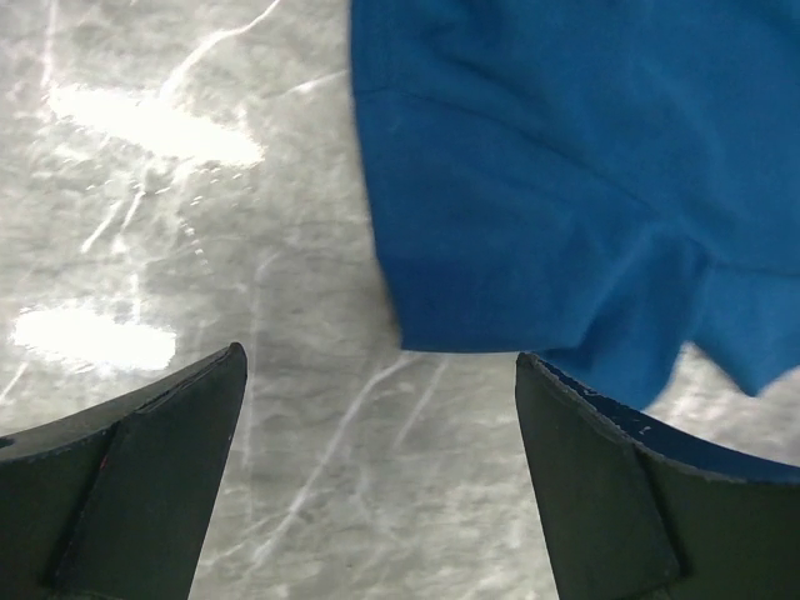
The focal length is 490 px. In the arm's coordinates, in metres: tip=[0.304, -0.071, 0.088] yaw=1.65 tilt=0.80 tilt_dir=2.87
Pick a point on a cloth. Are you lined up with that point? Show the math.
Cloth: at (581, 165)
Where the gripper would land, going straight down: (329, 318)
Offset right in the image ≈ 0.127 m
Offset up in the image ≈ 0.073 m
Image right, in the arm's axes = (cos(yaw), sin(yaw)) = (cos(1.65), sin(1.65)) = (-0.079, 0.997)
Image up, in the arm's axes = (-sin(yaw), cos(yaw)) = (-0.997, -0.079)
Move = offset right * image right + offset up * image up = 0.127 * (-0.079, 0.997) + 0.073 * (-0.997, -0.079) = (-0.083, 0.121) m
Goal = tip + move = (0.304, -0.071) + (-0.083, 0.121) = (0.221, 0.050) m
Length of the move = sqrt((-0.083)^2 + 0.121^2) = 0.147 m
Lined up (within 0.02 m)? 0.147 >= 0.02, so no
